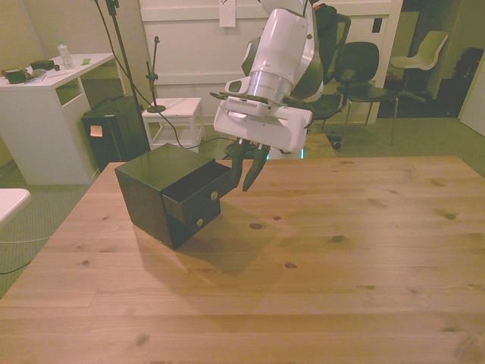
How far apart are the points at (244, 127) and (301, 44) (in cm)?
18.3
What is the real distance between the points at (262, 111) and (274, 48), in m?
0.112
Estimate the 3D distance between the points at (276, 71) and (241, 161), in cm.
18.3
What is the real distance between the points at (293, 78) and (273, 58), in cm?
5.4
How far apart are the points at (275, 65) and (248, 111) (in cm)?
9.9
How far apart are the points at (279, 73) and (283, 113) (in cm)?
7.1
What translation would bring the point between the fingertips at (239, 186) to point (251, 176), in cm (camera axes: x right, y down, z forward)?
2.4, -2.1, -2.6
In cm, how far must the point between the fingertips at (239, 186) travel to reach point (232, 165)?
4.6
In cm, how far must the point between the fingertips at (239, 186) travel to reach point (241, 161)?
5.3
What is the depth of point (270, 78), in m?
0.537
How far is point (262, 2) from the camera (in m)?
0.734
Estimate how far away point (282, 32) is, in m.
0.530
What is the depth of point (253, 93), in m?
0.549
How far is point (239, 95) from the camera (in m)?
0.588
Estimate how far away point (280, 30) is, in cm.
53.1
